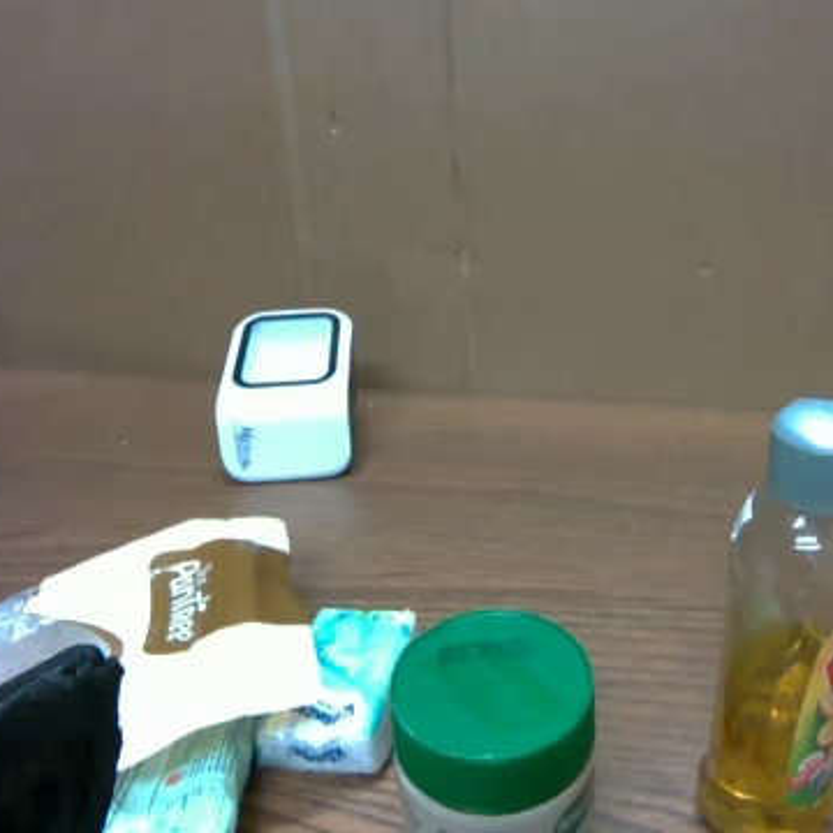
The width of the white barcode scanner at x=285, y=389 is 9.2 cm.
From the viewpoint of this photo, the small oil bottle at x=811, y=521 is 22.2 cm away.
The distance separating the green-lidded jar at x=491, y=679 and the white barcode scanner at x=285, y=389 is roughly 33.2 cm.
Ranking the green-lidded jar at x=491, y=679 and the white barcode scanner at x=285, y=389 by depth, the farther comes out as the white barcode scanner.
